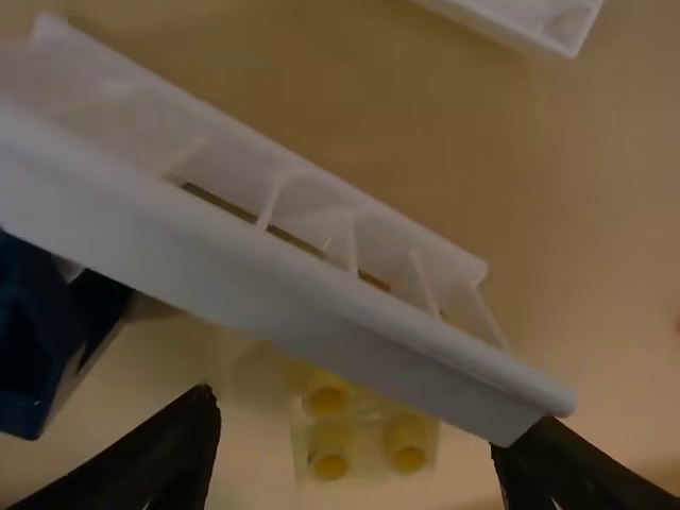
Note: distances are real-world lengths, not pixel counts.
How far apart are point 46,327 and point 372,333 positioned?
4.7cm

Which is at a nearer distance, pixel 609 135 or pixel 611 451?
pixel 609 135

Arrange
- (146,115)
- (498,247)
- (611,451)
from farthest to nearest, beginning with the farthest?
(611,451)
(498,247)
(146,115)

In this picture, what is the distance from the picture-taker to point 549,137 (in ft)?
0.285

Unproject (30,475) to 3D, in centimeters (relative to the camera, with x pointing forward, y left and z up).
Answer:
(10.8, 8.4, -5.7)

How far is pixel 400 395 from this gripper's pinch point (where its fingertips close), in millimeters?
39

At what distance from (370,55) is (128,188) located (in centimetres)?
5.4

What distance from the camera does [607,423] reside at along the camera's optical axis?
0.116 metres

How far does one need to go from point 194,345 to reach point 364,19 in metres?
0.079

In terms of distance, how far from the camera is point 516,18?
2.76 inches

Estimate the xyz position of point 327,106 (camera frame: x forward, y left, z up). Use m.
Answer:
(0.081, 0.004, 0.030)

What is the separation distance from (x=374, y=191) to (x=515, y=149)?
3.1cm

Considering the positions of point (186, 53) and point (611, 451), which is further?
point (611, 451)

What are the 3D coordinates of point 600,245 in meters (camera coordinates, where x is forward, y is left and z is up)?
(0.097, -0.059, 0.003)

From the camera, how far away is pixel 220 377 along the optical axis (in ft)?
0.330

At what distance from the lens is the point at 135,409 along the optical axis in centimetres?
10.3

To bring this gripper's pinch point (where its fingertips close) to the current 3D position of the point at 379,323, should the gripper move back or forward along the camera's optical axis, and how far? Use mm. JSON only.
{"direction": "back", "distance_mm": 41}

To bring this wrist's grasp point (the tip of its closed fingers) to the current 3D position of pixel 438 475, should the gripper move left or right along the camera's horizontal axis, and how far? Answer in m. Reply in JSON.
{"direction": "right", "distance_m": 0.025}

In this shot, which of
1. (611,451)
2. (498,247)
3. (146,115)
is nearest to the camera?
(146,115)

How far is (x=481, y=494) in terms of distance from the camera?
12.1 cm

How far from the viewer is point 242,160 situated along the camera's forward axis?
8.0 centimetres

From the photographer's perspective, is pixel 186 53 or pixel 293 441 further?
pixel 293 441

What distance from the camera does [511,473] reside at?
0.272 ft

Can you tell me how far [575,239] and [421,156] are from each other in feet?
0.138

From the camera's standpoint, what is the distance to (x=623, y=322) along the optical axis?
0.344ft

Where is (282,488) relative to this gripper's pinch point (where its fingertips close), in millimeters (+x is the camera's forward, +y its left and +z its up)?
(19, 19, -29)
